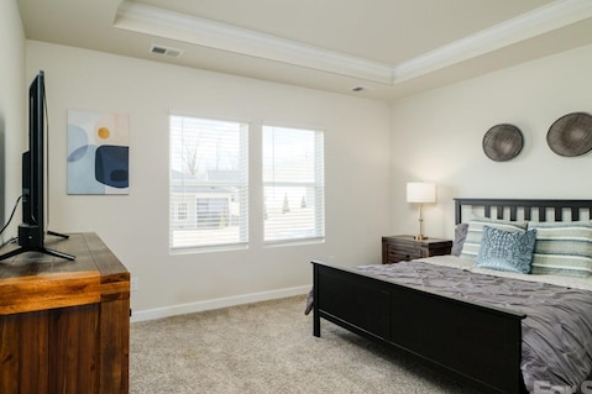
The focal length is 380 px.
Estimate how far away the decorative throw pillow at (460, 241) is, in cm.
409.8
